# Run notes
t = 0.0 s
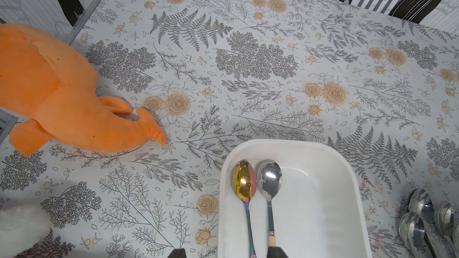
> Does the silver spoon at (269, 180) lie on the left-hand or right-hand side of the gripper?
Right.
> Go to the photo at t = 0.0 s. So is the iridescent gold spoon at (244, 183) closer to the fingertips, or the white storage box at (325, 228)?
The iridescent gold spoon.
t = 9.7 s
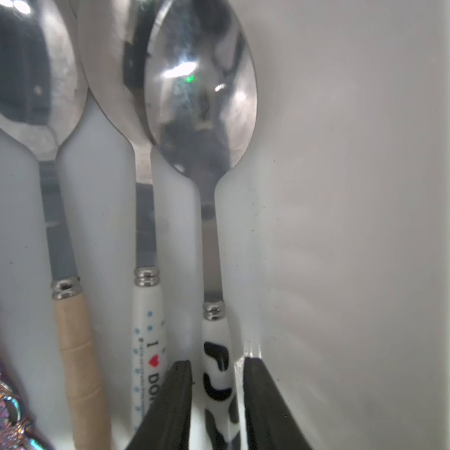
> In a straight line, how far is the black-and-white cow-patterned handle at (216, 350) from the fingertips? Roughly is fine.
1 cm.
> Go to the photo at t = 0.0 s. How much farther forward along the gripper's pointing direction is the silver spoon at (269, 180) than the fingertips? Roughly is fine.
15 cm.
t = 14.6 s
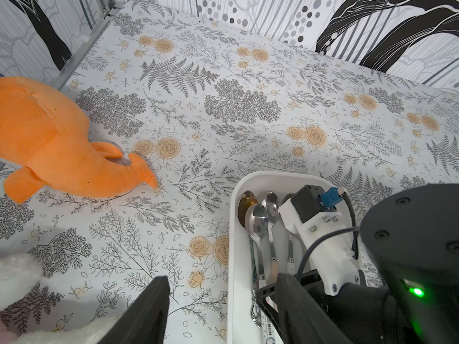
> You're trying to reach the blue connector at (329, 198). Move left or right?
Right.
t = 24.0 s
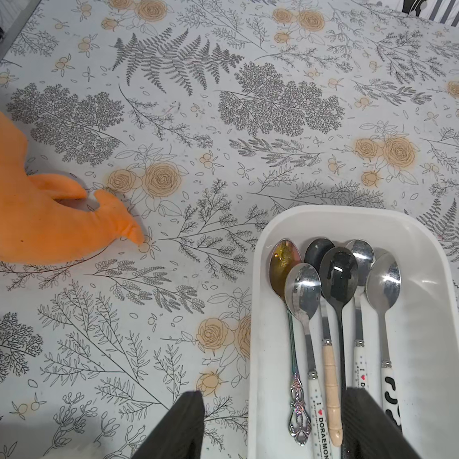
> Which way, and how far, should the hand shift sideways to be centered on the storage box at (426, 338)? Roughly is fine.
Right: 14 cm.
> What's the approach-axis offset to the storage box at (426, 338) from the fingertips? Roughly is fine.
13 cm.
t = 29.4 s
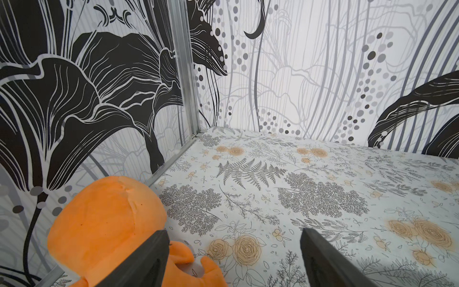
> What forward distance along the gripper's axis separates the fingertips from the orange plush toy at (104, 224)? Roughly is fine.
6 cm.
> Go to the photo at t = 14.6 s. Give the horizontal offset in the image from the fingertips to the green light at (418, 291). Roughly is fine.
Right: 9 cm.
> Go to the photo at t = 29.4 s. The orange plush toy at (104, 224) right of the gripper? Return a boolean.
False
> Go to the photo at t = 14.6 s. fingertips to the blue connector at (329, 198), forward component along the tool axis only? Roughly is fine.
10 cm.
